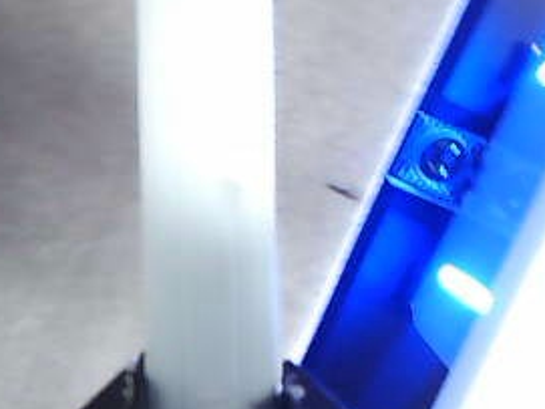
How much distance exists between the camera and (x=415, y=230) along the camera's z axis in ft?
2.895

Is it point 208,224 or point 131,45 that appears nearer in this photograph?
point 208,224

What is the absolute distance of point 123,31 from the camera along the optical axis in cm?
24.6

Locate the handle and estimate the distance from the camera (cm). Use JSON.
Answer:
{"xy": [208, 127], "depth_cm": 11.0}

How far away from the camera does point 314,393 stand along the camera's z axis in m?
0.118

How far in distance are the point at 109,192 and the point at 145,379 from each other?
0.133 m

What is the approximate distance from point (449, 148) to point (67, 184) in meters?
0.656

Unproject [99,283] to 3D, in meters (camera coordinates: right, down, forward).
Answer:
(-0.047, 0.022, 0.247)

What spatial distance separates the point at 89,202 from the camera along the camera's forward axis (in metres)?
0.246

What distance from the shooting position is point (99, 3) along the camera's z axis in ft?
0.803

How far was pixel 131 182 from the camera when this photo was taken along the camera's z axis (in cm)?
24.7

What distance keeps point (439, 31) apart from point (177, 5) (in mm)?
158

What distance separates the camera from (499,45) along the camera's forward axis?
0.895 metres

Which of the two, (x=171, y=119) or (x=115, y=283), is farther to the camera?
(x=115, y=283)

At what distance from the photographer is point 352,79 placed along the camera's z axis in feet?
0.827

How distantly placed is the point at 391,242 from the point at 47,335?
2.165 feet

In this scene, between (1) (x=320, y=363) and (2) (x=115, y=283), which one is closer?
(2) (x=115, y=283)

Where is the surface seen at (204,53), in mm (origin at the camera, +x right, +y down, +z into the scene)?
(-8, -18, 109)
